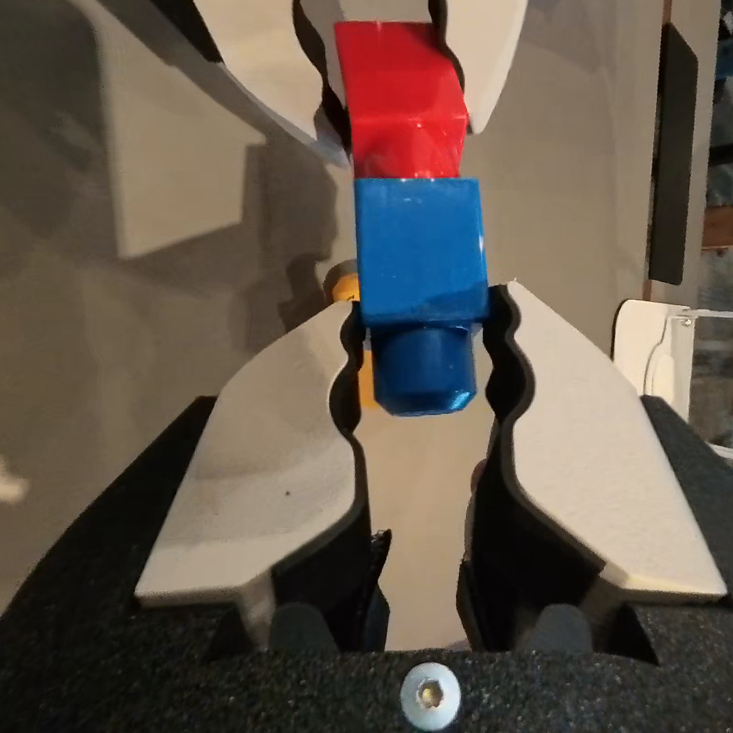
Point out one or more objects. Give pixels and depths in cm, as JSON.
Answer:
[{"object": "matte blue plastic block", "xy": [419, 251], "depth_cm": 12.1}, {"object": "red block", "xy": [402, 95], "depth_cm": 13.2}]

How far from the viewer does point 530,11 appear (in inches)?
12.28

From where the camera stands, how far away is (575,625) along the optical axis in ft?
0.181

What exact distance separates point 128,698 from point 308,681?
0.019 meters

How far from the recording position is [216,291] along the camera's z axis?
0.205 metres

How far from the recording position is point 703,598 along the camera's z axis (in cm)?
5.6

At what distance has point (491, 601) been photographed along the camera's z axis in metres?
0.089

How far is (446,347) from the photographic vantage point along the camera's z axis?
0.120 meters

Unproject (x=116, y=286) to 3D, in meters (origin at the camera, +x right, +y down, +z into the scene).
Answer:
(-0.082, -0.028, 0.184)

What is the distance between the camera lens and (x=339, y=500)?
0.242ft

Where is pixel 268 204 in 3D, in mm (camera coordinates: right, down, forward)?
(-38, -68, 214)

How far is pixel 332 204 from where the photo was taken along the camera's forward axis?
0.767 ft

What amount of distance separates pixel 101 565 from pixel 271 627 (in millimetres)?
25
